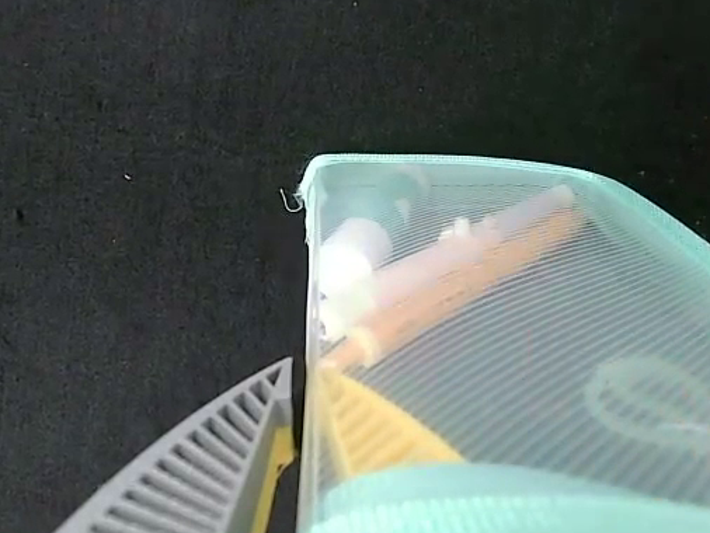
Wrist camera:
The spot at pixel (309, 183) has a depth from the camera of 23.9 cm.
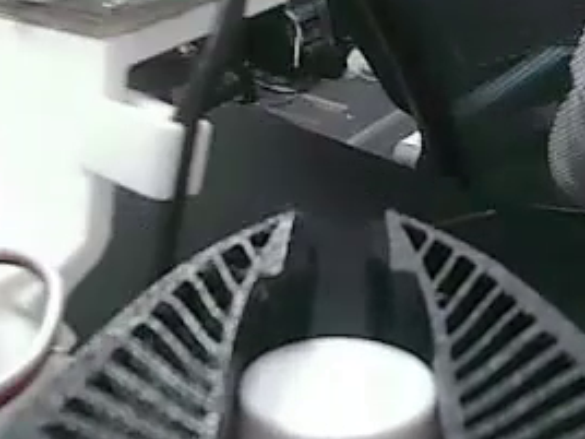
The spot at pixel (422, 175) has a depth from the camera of 64.0 cm.
